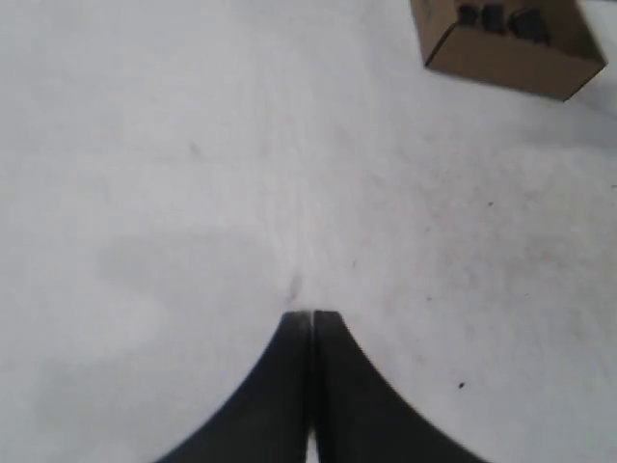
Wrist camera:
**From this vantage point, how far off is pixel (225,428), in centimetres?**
Pixel (225,428) has a depth from the camera of 6.9 centimetres.

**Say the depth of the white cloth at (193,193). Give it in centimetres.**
Relative to the camera, the white cloth at (193,193) sits at a depth of 28.9 centimetres.

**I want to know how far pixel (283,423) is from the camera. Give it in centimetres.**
From the viewpoint of this photo, pixel (283,423) is 7.0 centimetres away.

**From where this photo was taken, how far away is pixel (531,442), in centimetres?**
The distance from the camera to pixel (531,442) is 27.3 centimetres.

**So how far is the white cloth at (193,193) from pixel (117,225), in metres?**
Going straight from the white cloth at (193,193) to pixel (117,225) covers 0.047 metres.

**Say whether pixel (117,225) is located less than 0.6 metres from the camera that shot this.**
yes

